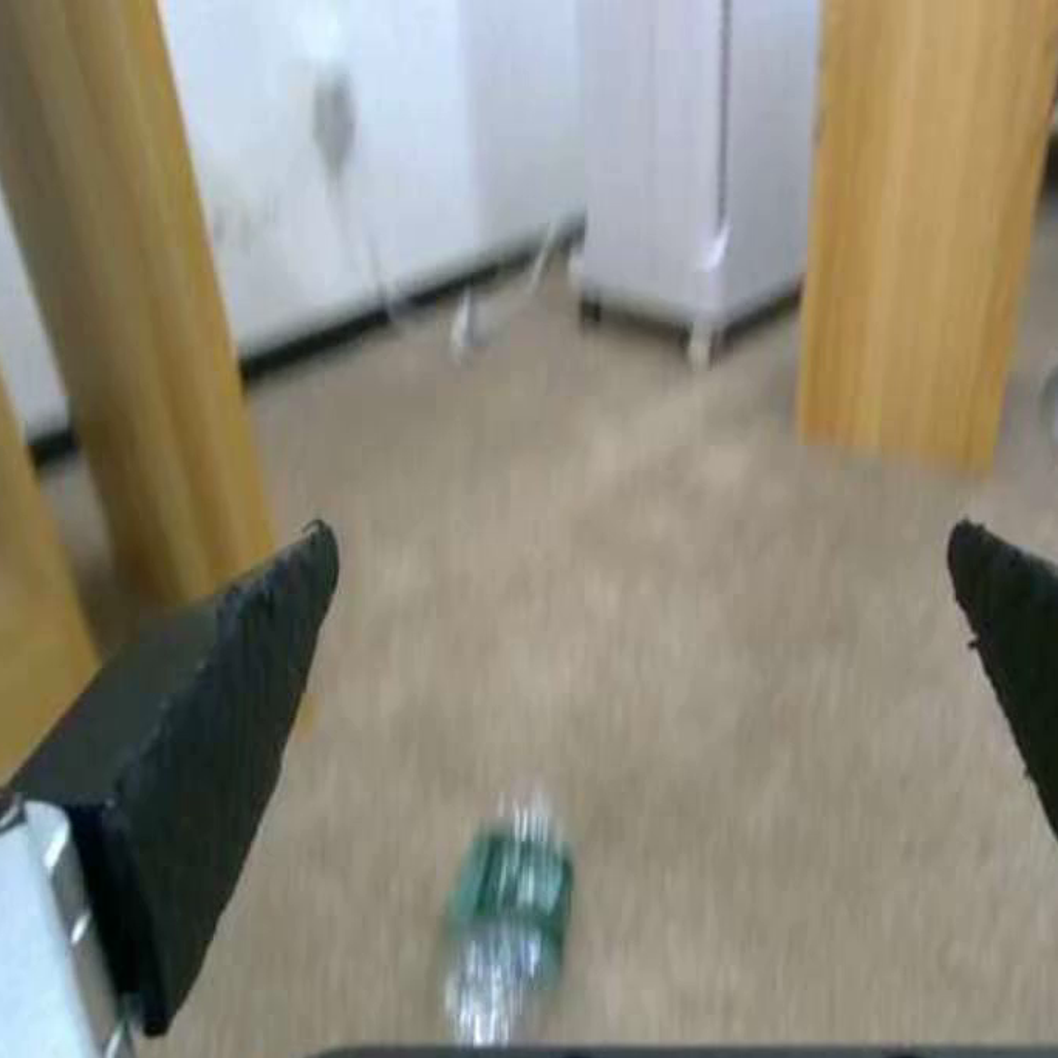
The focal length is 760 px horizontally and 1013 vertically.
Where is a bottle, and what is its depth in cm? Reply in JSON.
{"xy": [508, 911], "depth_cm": 43.8}
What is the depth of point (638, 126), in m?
1.129
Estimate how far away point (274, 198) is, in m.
1.210
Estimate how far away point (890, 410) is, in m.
0.886
